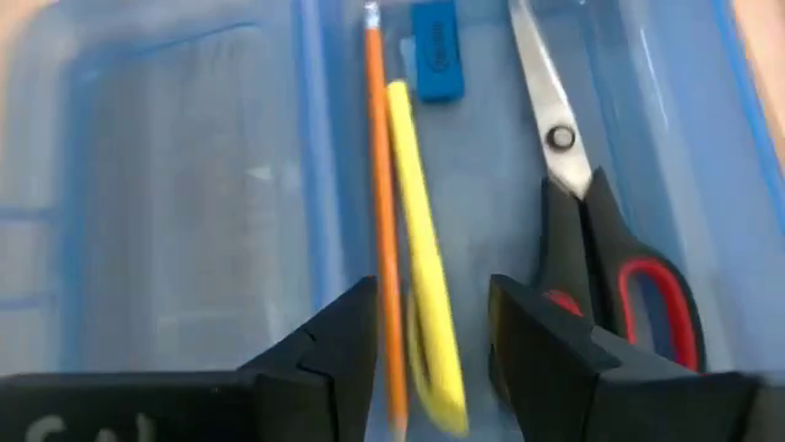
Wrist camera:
(1) If a tool sweeps the red-handled scissors located at (590, 247) leftward in the camera image, does the red-handled scissors located at (590, 247) get closer to the yellow pen located at (439, 386)?
Options: yes | no
Solution: yes
(2) Suppose a tracker confused the two and placed the red-handled scissors located at (590, 247) at the yellow pen located at (439, 386)'s location. In the image, is its error toward the left or right?
Options: right | left
Solution: left
